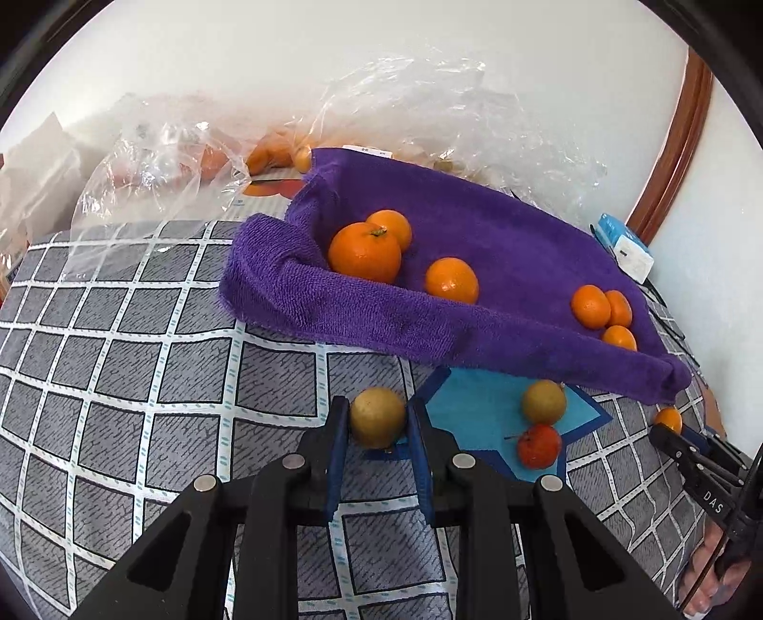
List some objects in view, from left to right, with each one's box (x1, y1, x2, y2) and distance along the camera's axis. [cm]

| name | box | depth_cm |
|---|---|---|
| purple towel | [219, 149, 691, 404] | 24.9 |
| clear plastic bag | [247, 57, 606, 226] | 29.7 |
| blue star mat | [417, 367, 611, 482] | 14.2 |
| red round fruit | [517, 424, 563, 469] | 11.6 |

